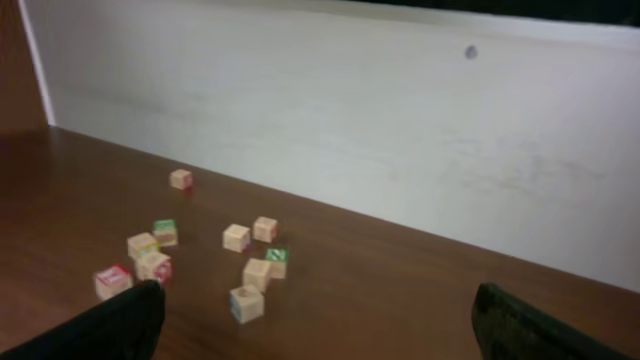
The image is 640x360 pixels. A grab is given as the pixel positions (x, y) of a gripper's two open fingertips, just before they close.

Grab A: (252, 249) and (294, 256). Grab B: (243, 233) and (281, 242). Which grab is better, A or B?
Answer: B

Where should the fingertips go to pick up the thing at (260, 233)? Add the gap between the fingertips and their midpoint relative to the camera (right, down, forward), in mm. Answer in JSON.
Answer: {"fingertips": [[246, 231], [283, 239]], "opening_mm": 67, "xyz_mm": [-89, 95, 551]}

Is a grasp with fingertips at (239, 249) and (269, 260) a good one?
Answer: No

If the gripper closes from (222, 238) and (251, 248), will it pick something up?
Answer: Yes

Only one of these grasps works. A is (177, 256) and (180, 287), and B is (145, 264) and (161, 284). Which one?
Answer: B

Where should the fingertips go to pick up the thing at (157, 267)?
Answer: [[125, 267], [177, 283]]

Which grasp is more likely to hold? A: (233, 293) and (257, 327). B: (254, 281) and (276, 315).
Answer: A

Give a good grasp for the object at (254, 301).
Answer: [[219, 317], [271, 300]]

